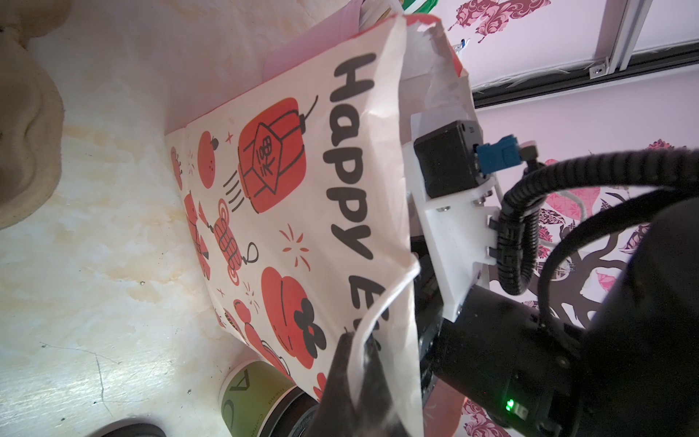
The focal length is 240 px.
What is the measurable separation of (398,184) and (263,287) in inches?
4.10

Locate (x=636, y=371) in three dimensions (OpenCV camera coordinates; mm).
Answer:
(80, 43, 69)

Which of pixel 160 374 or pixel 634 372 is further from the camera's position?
pixel 160 374

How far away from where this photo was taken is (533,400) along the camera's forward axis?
0.350ft

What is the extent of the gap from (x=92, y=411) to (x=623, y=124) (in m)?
1.001

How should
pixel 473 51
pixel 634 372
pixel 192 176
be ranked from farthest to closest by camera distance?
pixel 473 51
pixel 192 176
pixel 634 372

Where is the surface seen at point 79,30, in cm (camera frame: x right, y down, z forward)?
(-22.0, -13.3, 19.5)

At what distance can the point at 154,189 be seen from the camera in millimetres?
235

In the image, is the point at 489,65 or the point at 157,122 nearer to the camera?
the point at 157,122

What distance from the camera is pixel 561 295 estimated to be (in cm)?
60.4

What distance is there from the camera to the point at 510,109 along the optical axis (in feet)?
2.388

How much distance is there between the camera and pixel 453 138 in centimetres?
11.5

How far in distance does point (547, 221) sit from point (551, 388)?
686mm

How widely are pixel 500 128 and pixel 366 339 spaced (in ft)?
2.741

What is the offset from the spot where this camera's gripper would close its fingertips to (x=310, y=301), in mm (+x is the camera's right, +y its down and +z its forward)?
(-19, -11, 17)

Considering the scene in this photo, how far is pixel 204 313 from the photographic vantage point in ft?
0.893

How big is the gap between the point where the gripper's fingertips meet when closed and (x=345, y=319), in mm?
10

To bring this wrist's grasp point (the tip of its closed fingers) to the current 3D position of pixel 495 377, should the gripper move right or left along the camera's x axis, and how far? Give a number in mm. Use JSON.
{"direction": "right", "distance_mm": 68}

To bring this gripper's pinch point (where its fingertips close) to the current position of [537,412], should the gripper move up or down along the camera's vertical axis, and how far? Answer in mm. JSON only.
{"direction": "down", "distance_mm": 31}

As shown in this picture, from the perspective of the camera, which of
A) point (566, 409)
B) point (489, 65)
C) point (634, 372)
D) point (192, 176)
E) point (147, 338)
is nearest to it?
point (634, 372)

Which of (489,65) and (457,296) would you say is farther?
(489,65)

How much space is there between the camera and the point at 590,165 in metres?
0.084

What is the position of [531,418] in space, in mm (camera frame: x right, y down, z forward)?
(77, 86, 106)

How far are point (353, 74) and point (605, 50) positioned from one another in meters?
0.817

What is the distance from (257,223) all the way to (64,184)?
0.616 feet

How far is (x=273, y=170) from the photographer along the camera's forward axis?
111mm

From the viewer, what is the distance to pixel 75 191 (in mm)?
196
